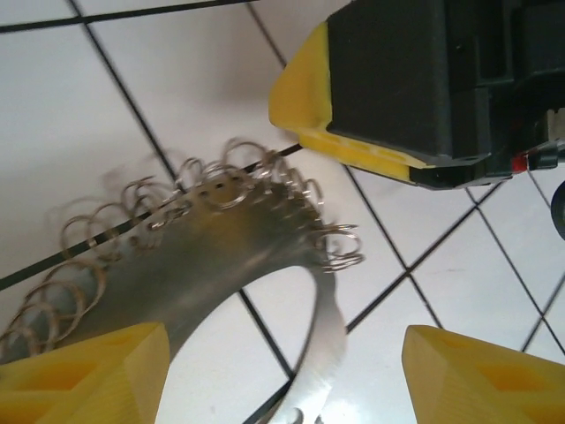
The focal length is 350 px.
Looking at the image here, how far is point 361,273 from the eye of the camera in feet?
0.658

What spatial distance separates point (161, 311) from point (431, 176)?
0.142 metres

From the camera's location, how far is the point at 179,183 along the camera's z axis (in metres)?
0.166

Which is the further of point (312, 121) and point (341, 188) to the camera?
point (341, 188)

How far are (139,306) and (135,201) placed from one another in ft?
0.148

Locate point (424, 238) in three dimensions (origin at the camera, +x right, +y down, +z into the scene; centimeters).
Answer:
(9.6, 1.6, 23.3)

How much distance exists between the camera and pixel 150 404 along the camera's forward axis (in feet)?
0.275

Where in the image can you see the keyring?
[229,247]

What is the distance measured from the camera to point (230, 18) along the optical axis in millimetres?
210

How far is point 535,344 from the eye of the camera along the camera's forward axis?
0.255m

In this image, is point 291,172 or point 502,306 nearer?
point 291,172

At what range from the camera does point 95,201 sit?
0.482 ft

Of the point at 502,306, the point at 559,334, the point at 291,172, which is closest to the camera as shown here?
the point at 291,172

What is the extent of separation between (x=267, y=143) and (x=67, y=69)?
10.1 centimetres

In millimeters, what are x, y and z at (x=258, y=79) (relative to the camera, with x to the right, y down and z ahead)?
(-13, -80, 206)

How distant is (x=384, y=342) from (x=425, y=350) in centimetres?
12.2

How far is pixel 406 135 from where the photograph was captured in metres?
0.102

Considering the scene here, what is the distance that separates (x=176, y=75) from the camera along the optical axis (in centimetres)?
18.2
